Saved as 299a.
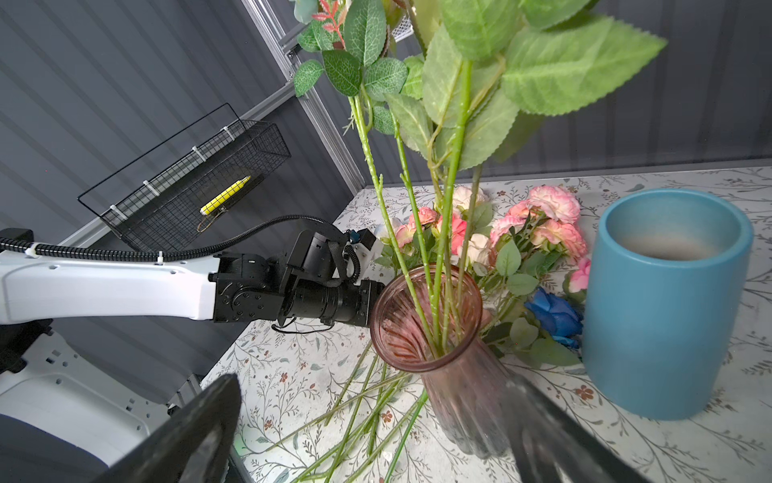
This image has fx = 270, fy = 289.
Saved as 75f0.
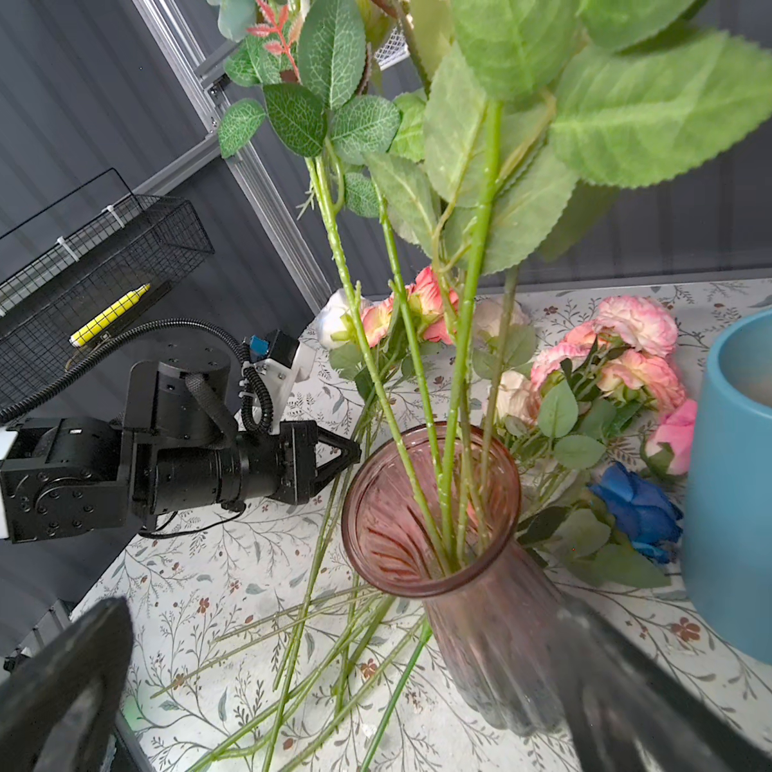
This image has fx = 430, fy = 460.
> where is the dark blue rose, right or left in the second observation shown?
Right.
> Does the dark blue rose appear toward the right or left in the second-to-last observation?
Right.
